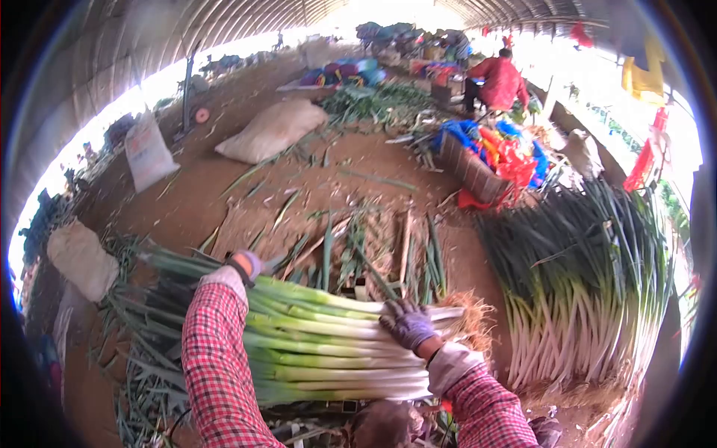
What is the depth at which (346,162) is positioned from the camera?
158.8 centimetres

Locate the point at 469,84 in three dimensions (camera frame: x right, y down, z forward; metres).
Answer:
(1.260, -1.560, 2.020)

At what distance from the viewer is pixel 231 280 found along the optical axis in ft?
1.092

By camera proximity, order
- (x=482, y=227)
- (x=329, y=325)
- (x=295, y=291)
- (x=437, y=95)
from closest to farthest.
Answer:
1. (x=329, y=325)
2. (x=295, y=291)
3. (x=482, y=227)
4. (x=437, y=95)

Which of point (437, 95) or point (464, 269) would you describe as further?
point (437, 95)

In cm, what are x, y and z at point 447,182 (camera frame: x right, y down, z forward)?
(58.0, -26.0, 138.9)

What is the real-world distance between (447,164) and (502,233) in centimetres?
66.2

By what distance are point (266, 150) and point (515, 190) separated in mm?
1899

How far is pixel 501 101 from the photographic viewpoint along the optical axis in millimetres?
1595

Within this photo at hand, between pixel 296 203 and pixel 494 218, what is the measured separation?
1.163 metres

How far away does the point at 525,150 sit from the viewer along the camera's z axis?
140.0 cm

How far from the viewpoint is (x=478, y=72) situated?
1856 millimetres

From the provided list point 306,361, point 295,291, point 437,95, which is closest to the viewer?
point 306,361

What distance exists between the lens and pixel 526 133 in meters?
1.674

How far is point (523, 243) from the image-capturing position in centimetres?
89.0

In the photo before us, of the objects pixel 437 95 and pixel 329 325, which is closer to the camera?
pixel 329 325

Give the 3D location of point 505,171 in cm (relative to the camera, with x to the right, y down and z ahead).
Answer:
(81.3, -28.3, 105.6)

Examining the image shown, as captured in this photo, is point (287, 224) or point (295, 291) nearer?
point (295, 291)

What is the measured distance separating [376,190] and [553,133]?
7.822 feet

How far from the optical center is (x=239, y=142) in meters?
2.052

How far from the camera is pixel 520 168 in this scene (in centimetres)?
104.0

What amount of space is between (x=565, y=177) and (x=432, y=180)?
1206 mm

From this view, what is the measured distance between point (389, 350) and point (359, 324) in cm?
8.9
